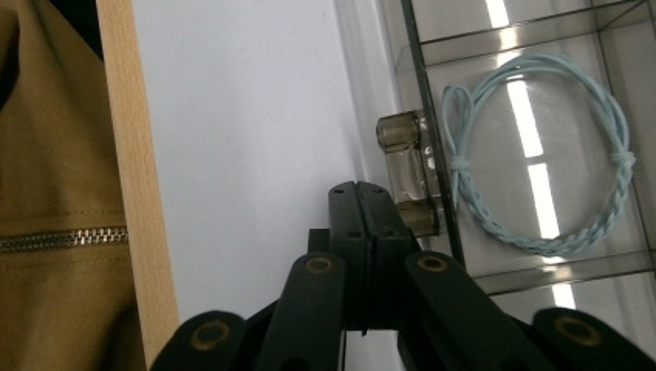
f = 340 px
the depth at the point at <158, 44>?
From where the picture was taken, the point at <158, 44> is about 0.117 meters away.
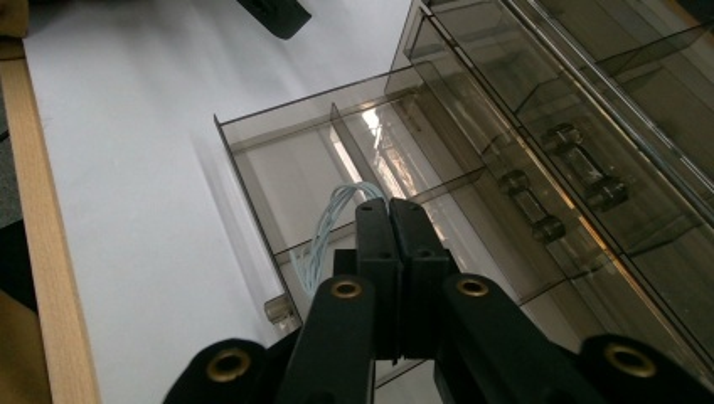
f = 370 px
the depth at the point at <317, 71>?
From where the picture was taken, the point at <317, 71> is about 0.249 meters away.
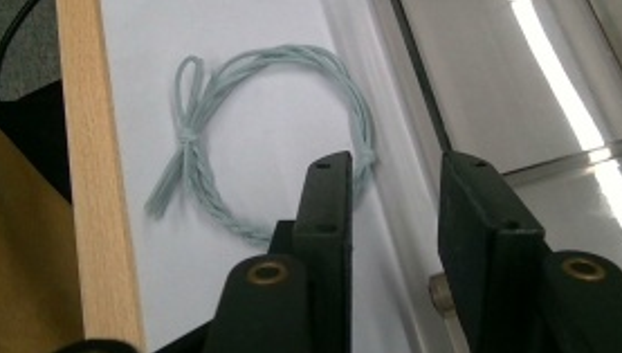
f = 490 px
the depth at the drawer wall at <403, 32>?
From where the picture was taken, the drawer wall at <403, 32> is about 0.121 meters away.
